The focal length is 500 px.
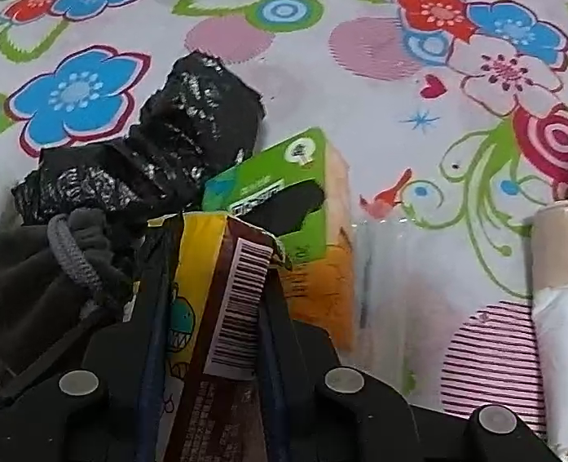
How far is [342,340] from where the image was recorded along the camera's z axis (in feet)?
0.429

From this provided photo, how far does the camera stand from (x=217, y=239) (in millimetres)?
105

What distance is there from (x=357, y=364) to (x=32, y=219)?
0.131m

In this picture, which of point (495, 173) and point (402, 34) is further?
point (402, 34)

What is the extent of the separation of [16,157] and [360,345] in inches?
7.38

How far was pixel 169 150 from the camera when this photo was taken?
0.190m

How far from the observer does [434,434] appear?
0.080m

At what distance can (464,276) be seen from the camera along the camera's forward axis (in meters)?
0.182

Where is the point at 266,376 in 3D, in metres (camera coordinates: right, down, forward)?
(-0.003, 0.027, 0.090)

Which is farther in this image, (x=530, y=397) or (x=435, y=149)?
(x=435, y=149)

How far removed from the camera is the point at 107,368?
8.4 centimetres

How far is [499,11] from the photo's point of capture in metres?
0.289

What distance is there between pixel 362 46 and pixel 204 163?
5.20 inches

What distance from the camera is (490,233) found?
0.192 m

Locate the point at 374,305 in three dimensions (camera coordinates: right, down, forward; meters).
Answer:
(0.033, 0.027, 0.177)

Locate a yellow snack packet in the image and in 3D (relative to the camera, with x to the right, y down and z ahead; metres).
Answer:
[213, 295], at (-0.014, 0.013, 0.103)

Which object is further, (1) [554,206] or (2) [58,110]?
(2) [58,110]
